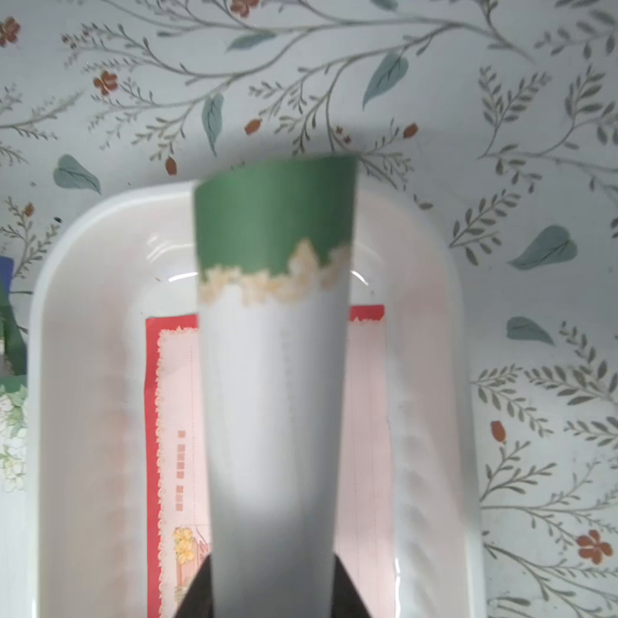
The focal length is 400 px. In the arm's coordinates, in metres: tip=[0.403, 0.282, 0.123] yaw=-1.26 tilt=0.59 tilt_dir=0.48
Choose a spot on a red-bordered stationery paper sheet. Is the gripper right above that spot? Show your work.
Red-bordered stationery paper sheet: at (172, 397)
Spot straight below the gripper: (301, 481)
Gap right in the image ≈ -0.068 m
Gap up in the image ≈ 0.039 m
Image right, in the arm's axes = (cos(yaw), sin(yaw)) = (cos(-1.26), sin(-1.26)) = (0.306, -0.952)
Image up, in the arm's axes = (-sin(yaw), cos(yaw)) = (0.952, 0.306)
Move = gap right * image right + gap up * image up = -0.068 * (0.306, -0.952) + 0.039 * (0.952, 0.306) = (0.016, 0.077) m
Target = tip + move = (0.403, 0.282) + (0.016, 0.077) = (0.419, 0.359) m
Distance to move = sqrt(0.016^2 + 0.077^2) = 0.079 m
Lined up (within 0.02 m)? 0.079 >= 0.02, so no
